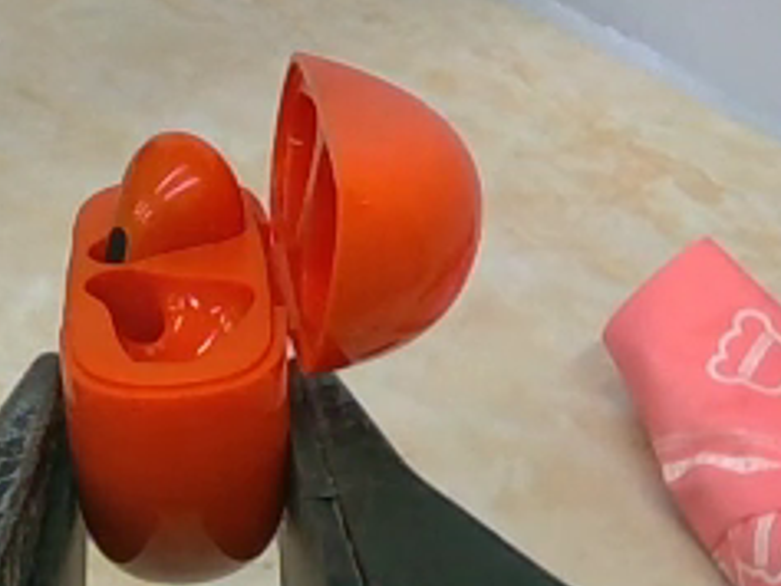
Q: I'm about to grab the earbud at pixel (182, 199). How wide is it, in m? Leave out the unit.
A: 0.013
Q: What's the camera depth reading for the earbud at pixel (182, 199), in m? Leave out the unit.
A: 0.134
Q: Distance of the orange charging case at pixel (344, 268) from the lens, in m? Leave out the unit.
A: 0.107
